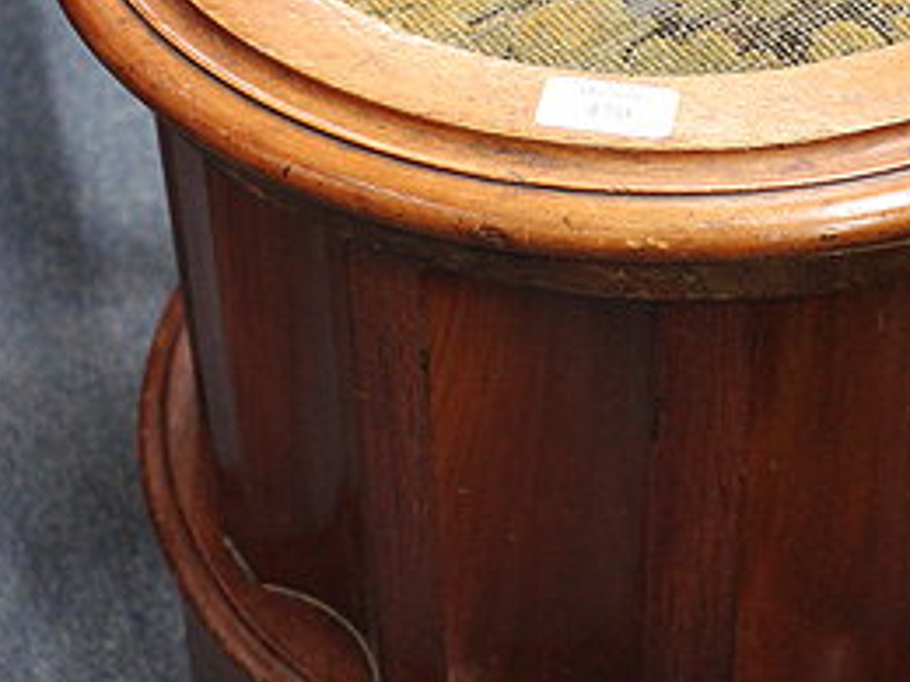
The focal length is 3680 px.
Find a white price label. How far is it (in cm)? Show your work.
Position in the image: (607, 106)
Endpoints: (540, 103), (673, 113)
Apparent span = sqrt((673 - 540)^2 + (113 - 103)^2) = 133 px
True span: about 4.4 cm
Depth = focal length * true span / apparent span = 3680 * 4.4 / 133 = 121.7 cm
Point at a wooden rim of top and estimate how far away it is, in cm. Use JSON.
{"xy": [729, 131], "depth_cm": 119.5}
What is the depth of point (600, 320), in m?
1.227
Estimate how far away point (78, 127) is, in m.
1.962
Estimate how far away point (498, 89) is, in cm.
121.1
